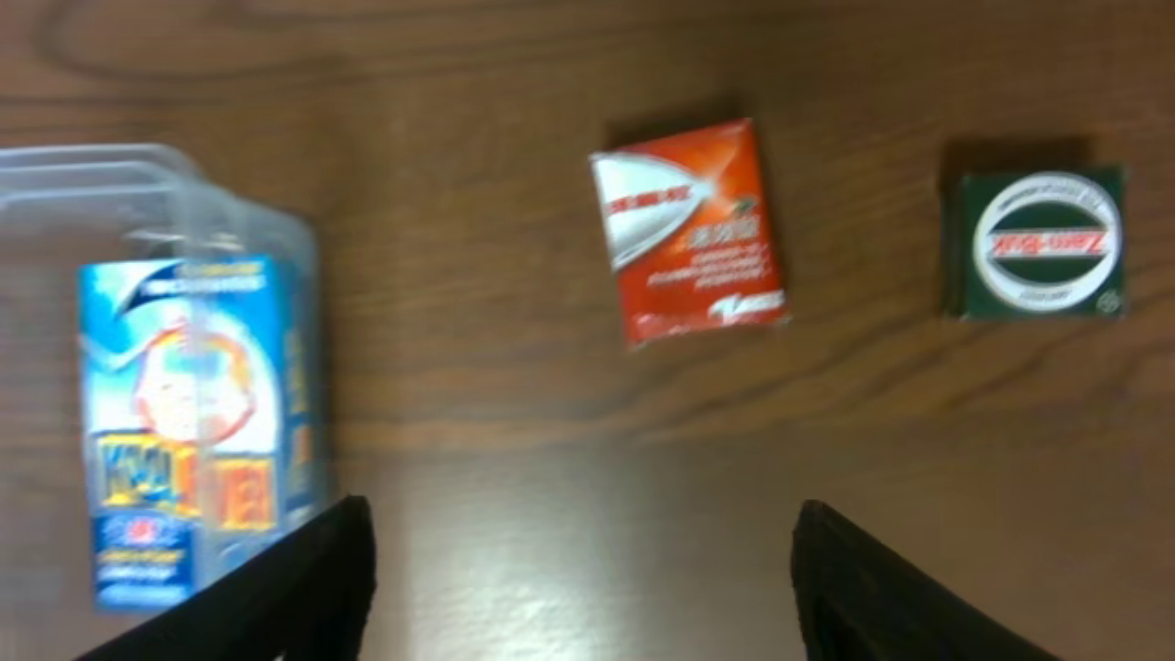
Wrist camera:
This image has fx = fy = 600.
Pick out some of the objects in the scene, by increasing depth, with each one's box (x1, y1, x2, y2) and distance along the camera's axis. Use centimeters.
1. dark green box: [944, 169, 1127, 319], 24.3 cm
2. red packet: [591, 119, 789, 345], 25.0 cm
3. blue box: [79, 255, 329, 610], 28.0 cm
4. clear plastic container: [0, 145, 330, 610], 28.3 cm

